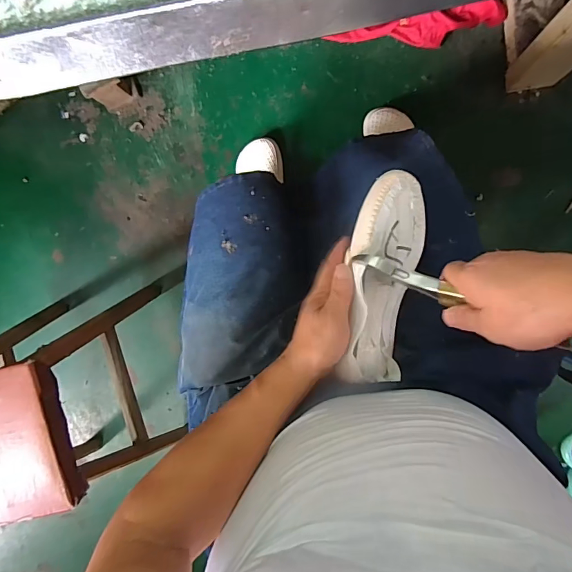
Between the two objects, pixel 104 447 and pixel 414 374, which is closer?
pixel 414 374

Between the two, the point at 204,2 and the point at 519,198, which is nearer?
the point at 204,2

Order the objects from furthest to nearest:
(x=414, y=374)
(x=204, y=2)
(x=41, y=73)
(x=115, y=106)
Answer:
(x=115, y=106), (x=414, y=374), (x=41, y=73), (x=204, y=2)

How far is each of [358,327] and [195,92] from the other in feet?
2.848

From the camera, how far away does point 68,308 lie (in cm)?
109.4

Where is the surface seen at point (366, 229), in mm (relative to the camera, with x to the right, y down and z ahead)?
(81, -57, 412)

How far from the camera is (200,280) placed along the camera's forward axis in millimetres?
496

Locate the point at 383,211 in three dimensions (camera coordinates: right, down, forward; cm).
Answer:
(9.9, -7.6, 41.7)

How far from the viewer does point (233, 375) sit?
458mm

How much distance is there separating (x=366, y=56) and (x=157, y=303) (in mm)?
808

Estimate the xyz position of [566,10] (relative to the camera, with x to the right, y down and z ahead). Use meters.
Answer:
(0.446, -0.438, 0.648)

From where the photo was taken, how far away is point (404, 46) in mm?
956

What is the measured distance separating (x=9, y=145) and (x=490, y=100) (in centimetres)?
123.2

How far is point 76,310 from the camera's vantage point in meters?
1.099

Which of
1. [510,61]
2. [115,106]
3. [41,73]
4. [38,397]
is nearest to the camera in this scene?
[41,73]

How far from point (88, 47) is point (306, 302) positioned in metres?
0.305

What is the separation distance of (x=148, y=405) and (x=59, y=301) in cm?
36.8

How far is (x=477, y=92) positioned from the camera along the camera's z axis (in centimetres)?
92.1

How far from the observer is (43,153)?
1.094m

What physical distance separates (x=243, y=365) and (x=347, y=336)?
12.5 cm

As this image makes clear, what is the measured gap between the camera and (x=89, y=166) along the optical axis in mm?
1082

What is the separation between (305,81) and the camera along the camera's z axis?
3.228 feet

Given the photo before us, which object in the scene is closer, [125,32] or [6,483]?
[125,32]
